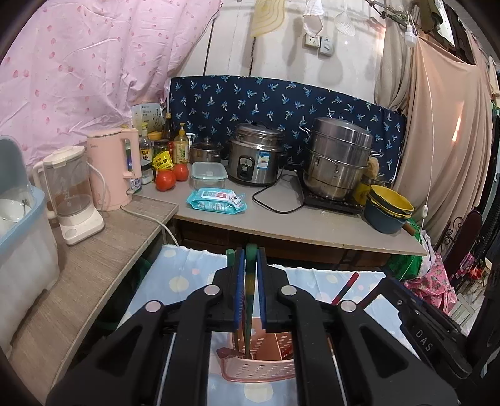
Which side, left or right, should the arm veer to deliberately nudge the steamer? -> right
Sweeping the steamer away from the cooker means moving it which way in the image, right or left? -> right
